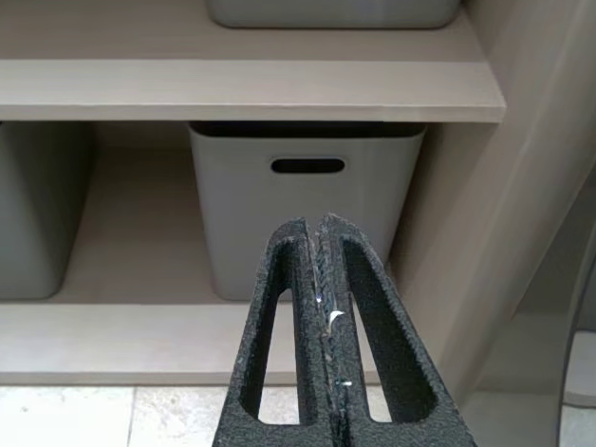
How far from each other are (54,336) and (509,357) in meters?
0.572

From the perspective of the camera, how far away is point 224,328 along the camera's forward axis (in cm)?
81.6

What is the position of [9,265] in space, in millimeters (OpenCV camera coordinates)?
(-367, 52, 754)

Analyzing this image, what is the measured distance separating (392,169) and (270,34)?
20.3 cm

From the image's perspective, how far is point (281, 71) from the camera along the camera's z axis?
1.711 feet

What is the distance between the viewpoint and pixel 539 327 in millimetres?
447

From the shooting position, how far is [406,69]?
0.532m

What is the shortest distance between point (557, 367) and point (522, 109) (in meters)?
0.193

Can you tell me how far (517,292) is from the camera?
1.942ft

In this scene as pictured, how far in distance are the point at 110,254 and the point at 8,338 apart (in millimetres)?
182

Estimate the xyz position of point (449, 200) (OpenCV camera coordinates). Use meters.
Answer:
(0.153, -0.023, 0.636)

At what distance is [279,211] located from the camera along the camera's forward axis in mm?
707

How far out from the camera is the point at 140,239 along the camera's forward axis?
905mm

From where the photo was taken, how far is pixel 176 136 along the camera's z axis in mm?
1030

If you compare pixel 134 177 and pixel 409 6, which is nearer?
pixel 409 6

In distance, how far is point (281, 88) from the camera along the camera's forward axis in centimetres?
50.7

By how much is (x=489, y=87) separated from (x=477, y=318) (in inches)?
9.23

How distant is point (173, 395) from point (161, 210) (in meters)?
0.304

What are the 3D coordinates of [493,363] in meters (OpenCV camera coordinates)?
(0.166, 0.119, 0.527)

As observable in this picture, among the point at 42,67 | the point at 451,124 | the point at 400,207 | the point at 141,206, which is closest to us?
the point at 42,67

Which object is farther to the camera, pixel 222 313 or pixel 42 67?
pixel 222 313

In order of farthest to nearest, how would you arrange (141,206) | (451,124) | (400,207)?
1. (141,206)
2. (400,207)
3. (451,124)
